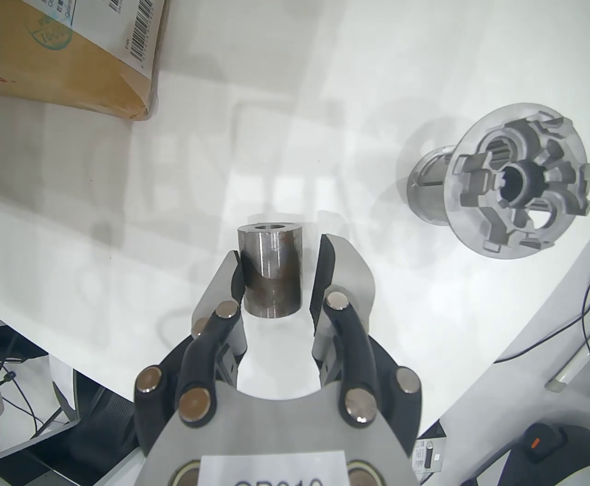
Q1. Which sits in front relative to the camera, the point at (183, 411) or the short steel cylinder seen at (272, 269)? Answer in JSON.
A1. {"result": "point at (183, 411)"}

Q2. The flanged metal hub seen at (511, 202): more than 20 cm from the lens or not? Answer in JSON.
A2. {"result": false}

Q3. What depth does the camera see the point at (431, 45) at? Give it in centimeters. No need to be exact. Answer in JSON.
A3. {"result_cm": 11}

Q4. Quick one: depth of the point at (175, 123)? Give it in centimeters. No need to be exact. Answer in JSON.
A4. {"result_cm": 15}

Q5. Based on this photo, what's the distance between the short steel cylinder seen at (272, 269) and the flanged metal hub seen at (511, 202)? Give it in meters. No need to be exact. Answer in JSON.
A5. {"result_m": 0.10}

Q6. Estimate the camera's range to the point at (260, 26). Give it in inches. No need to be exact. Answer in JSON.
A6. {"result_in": 5}

